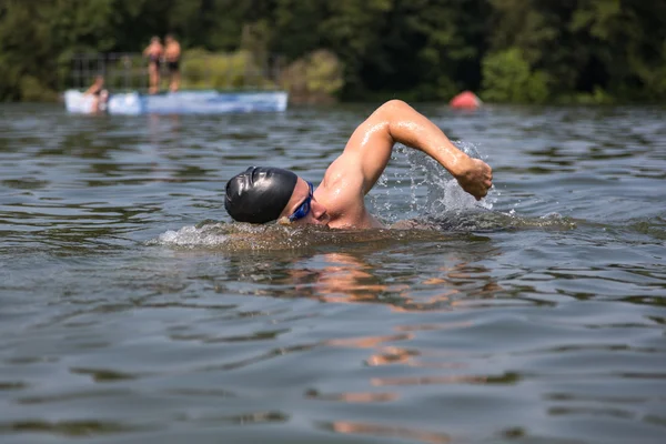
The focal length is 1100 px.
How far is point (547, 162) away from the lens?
13.3m

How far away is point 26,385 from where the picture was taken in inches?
152

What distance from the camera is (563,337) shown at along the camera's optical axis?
4.48 meters

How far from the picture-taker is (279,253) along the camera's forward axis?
640 cm

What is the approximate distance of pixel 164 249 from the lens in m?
6.55

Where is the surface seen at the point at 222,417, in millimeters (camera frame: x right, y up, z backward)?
(-349, -619, -3479)

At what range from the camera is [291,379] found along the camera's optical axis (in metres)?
3.90

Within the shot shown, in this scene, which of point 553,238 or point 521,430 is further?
point 553,238

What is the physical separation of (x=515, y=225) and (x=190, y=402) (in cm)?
422

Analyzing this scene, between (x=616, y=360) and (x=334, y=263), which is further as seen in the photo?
(x=334, y=263)

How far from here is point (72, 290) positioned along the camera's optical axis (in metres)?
5.29

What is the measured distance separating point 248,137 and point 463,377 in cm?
1505

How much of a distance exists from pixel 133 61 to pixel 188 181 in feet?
114

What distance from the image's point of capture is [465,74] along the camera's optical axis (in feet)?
168

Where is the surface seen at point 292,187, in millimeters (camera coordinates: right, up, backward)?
(-240, 207, -6523)

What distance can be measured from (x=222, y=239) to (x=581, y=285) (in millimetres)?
2227

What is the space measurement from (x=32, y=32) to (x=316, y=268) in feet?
144

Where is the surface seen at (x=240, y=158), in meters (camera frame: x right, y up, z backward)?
(-1.20, 0.82, -14.23)

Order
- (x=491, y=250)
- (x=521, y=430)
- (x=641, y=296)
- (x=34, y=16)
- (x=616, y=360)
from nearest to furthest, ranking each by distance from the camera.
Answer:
1. (x=521, y=430)
2. (x=616, y=360)
3. (x=641, y=296)
4. (x=491, y=250)
5. (x=34, y=16)

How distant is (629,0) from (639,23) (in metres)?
1.03

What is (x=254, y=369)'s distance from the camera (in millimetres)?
4016

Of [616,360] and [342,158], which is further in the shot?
[342,158]

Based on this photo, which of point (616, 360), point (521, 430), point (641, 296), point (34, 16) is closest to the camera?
point (521, 430)
